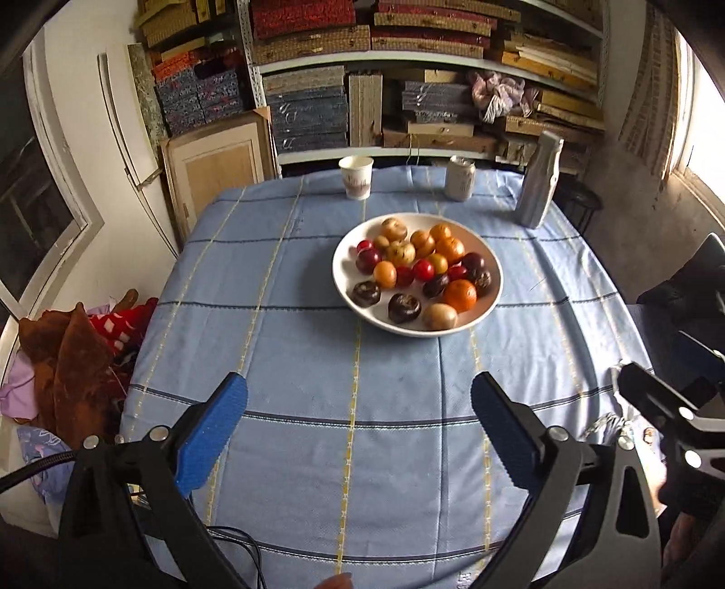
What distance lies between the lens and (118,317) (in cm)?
52.8

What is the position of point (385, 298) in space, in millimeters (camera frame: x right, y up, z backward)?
(38, 0, -397)

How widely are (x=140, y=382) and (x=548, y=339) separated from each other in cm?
62.4

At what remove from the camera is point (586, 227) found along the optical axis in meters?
1.35

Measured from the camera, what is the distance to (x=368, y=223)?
18.45 inches

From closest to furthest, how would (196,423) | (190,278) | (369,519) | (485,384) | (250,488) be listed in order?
(196,423) < (485,384) < (369,519) < (250,488) < (190,278)

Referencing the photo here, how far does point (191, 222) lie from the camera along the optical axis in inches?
53.17

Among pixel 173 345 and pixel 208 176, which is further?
pixel 208 176

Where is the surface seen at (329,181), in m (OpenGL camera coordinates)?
(-0.071, 0.290, -0.642)

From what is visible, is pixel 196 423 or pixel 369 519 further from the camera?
pixel 369 519

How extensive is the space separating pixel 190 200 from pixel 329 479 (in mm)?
1531

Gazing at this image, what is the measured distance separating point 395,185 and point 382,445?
21.61 inches

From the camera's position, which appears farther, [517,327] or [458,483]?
[517,327]

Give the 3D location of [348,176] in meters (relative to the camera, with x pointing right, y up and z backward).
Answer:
(-0.020, 0.253, -0.541)

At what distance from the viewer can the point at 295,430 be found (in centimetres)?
29.3

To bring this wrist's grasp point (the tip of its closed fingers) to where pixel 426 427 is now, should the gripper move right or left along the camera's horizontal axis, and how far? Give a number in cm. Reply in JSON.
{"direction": "right", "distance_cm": 7.7}

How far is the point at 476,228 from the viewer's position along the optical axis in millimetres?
504

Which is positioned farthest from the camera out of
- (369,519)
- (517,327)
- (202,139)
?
(202,139)

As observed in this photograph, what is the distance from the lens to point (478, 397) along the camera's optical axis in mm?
103

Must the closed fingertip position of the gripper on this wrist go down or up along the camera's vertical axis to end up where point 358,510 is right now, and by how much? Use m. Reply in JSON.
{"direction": "down", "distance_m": 0.187}

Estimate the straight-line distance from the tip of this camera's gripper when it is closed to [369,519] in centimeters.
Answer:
21.7

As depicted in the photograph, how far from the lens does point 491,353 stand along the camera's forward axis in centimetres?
33.9

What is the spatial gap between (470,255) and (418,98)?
112.7 cm

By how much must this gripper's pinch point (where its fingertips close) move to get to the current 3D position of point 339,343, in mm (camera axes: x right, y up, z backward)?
(-25, -24, -235)

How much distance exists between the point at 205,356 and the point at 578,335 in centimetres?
56.2

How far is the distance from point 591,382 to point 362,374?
0.33 meters

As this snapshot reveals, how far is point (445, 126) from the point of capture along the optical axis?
3.800ft
